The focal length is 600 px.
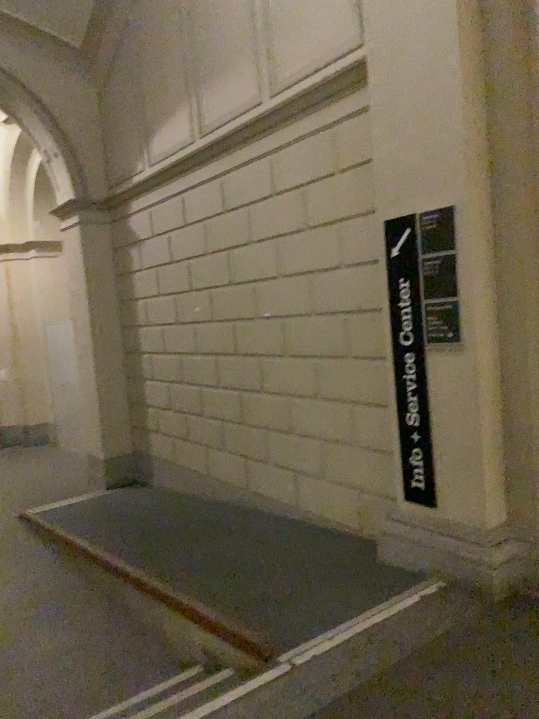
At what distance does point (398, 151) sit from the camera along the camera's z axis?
2.99m

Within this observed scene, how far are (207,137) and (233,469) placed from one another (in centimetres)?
270

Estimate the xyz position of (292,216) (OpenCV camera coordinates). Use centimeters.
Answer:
(16, -91, 399)

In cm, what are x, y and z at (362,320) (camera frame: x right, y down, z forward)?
(56, -19, 356)

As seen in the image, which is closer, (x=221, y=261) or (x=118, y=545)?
(x=118, y=545)

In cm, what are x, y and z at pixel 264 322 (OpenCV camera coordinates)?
(-3, -21, 438)

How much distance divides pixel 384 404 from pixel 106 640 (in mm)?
2088

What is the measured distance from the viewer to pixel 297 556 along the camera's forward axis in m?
3.57

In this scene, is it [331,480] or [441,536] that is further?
[331,480]

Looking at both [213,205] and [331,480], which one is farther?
[213,205]

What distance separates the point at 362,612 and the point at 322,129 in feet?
8.93

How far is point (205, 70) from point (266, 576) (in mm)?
3864

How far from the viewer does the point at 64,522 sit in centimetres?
490

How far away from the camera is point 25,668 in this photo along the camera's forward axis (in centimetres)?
321

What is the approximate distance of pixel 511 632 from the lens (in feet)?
8.11

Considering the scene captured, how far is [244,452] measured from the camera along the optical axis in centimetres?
478

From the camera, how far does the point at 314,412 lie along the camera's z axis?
400 cm

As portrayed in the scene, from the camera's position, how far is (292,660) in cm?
239

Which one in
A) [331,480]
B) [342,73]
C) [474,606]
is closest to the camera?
[474,606]

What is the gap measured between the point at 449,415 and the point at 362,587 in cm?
96

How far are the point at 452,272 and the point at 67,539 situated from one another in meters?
3.39

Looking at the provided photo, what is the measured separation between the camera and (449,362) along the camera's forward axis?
2.88 m

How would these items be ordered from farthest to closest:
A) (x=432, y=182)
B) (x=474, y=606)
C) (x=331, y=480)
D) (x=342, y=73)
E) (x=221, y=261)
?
1. (x=221, y=261)
2. (x=331, y=480)
3. (x=342, y=73)
4. (x=432, y=182)
5. (x=474, y=606)
